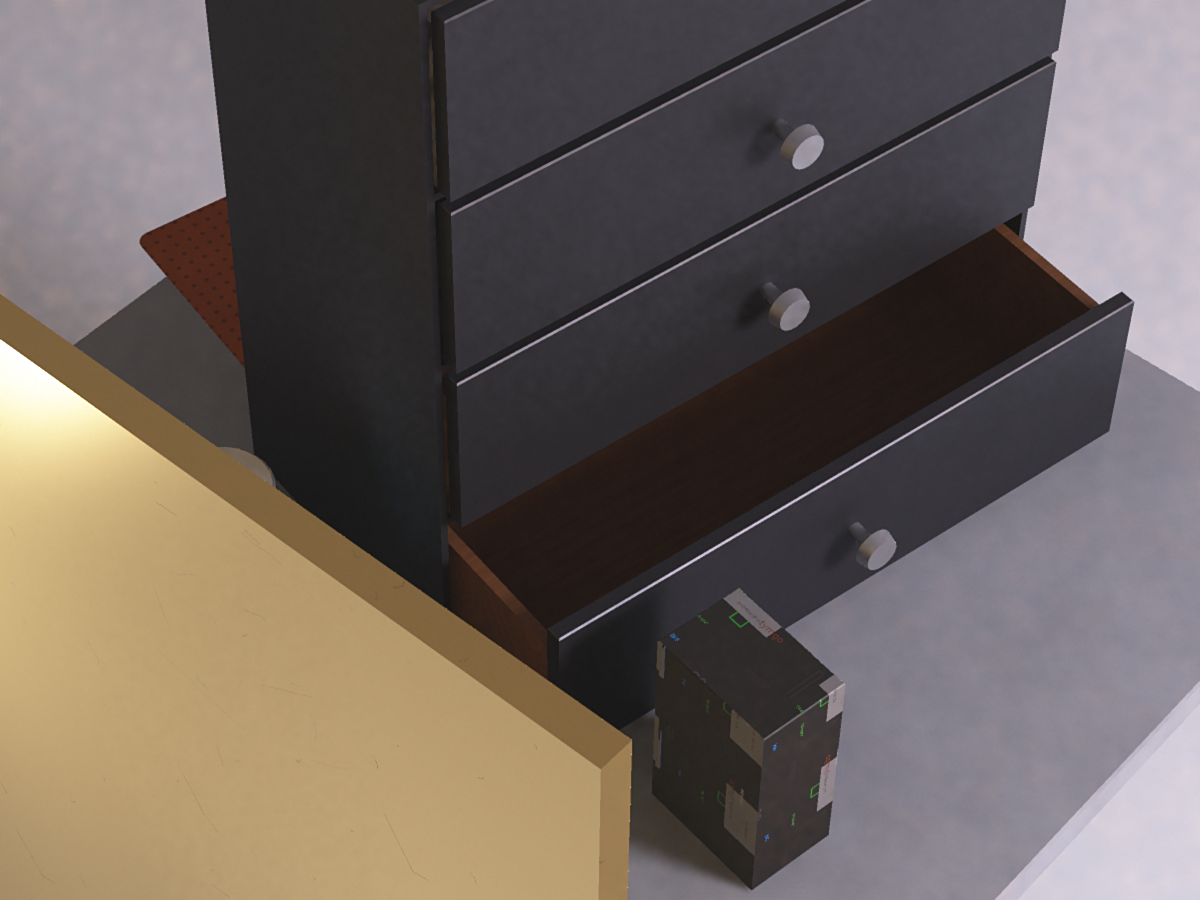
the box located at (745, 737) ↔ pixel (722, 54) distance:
0.39 m
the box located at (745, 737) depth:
1.83 m
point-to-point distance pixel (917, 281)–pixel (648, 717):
0.43 m
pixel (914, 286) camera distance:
2.26 m
